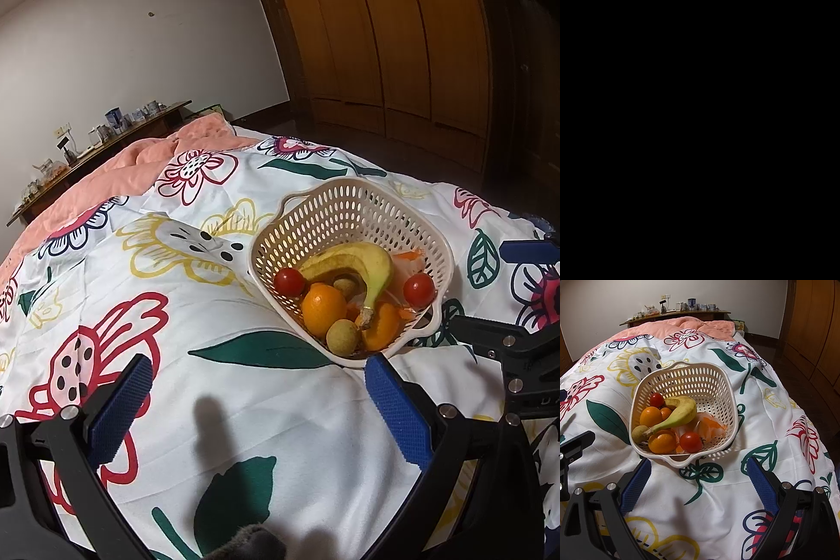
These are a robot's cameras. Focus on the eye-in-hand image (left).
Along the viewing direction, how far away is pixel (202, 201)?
approx. 43.1 centimeters
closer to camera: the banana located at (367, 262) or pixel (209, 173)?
the banana located at (367, 262)
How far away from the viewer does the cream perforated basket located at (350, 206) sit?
approx. 29.0 centimeters
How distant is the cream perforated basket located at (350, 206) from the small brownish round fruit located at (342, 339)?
approx. 16.6 centimeters
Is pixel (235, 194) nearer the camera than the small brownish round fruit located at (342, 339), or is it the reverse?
the small brownish round fruit located at (342, 339)
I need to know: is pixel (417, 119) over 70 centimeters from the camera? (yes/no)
yes
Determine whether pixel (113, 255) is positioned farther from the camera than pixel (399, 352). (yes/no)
yes
